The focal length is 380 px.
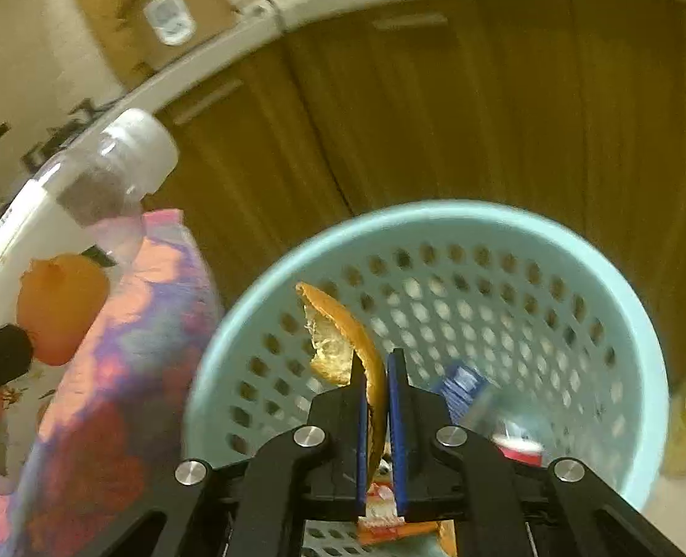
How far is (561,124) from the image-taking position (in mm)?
408

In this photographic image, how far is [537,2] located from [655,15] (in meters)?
0.140

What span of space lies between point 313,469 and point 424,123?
64.5 centimetres

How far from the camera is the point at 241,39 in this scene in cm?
56.5

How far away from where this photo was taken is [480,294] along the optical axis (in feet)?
0.923

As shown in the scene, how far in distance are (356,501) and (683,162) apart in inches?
19.04

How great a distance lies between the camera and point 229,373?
0.245m

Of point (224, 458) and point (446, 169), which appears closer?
point (224, 458)

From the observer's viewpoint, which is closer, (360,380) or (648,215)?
(360,380)

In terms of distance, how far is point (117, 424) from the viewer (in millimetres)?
176

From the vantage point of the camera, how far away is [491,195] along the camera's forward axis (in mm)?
622

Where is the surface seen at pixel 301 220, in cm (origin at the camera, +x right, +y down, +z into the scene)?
(-9.2, -12.7, 82.1)

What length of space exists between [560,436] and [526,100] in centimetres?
41.5

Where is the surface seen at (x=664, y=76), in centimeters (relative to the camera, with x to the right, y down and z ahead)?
(32.9, -21.3, 24.5)

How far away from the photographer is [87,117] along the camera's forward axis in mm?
691

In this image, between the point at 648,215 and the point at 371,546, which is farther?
the point at 648,215

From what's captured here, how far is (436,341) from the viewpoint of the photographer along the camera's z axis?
34.3cm

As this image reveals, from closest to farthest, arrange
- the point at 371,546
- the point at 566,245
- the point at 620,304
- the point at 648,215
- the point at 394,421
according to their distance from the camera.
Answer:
the point at 394,421, the point at 620,304, the point at 566,245, the point at 371,546, the point at 648,215

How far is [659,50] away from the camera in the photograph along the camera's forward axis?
228mm

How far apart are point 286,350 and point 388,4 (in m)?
0.508

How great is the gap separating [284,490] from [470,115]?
584 millimetres

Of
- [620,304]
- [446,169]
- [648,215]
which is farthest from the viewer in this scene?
[446,169]

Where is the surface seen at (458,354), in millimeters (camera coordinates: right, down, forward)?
(109, 73, 344)
